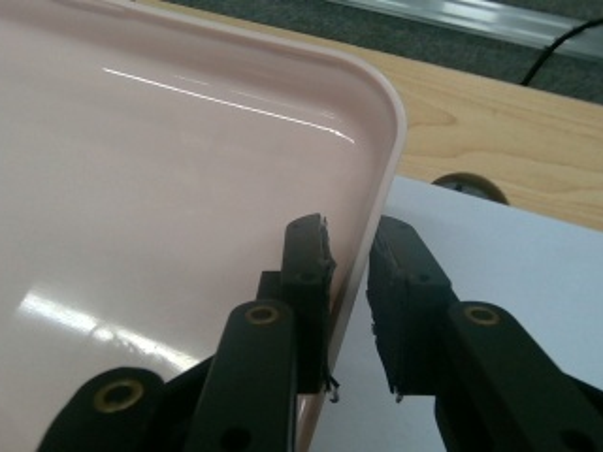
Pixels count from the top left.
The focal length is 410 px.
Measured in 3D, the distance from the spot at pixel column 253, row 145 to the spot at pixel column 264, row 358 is twelve centimetres.
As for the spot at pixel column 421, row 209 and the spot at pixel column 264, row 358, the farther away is the spot at pixel column 421, row 209.
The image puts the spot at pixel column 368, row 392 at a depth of eighteen centimetres.
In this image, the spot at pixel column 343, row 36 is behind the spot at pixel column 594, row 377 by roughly eighty-three centimetres.
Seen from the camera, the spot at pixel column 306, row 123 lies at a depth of seventeen centimetres.
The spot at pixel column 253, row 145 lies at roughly seventeen centimetres from the camera.
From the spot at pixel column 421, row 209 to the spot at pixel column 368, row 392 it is nine centimetres.
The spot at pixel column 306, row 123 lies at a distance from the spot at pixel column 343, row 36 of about ninety-four centimetres.
